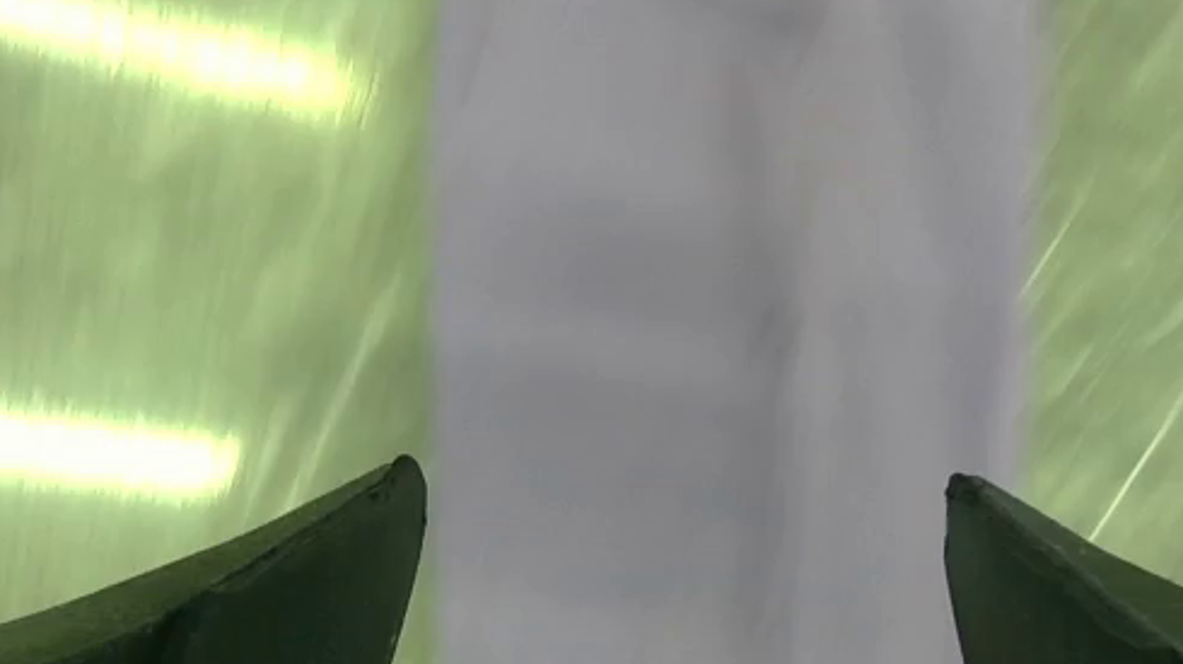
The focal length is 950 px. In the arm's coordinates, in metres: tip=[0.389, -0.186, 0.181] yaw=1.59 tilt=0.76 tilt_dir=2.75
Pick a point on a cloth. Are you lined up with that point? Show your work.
Cloth: pixel (739, 39)
Going straight down, the gripper lands at: (518, 338)
Gap right in the picture ≈ 0.073 m
Gap up in the picture ≈ 0.095 m
Picture right, in the arm's axes = (cos(yaw), sin(yaw)) = (cos(1.59), sin(1.59)) = (-0.019, 1.000)
Picture up, in the arm's axes = (-sin(yaw), cos(yaw)) = (-1.000, -0.019)
Move = gap right · picture right + gap up · picture up = 0.073 · (-0.019, 1.000) + 0.095 · (-1.000, -0.019) = (-0.096, 0.071) m
New position = tip + move = (0.389, -0.186) + (-0.096, 0.071) = (0.293, -0.115) m
Length of the move = √((-0.096)² + 0.071²) = 0.119 m
Lined up (within 0.02 m)? 0.119 ≥ 0.02, so no
